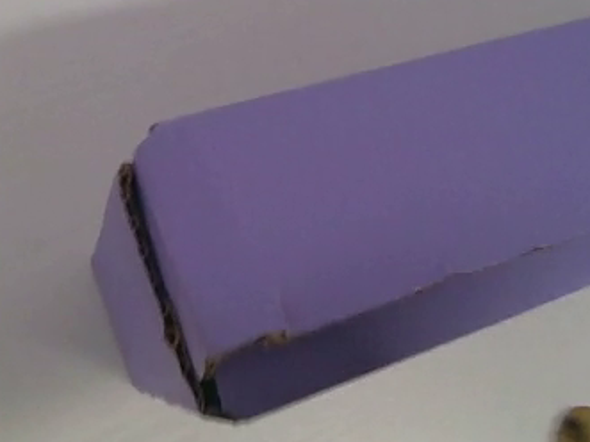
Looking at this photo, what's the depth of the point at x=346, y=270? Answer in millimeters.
114 mm
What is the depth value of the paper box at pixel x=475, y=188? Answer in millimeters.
124 mm
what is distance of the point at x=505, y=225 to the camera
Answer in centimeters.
12.4 cm
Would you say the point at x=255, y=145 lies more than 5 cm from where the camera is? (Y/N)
Y
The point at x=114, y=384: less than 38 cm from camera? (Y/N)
Y
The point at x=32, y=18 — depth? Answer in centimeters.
20.3 cm
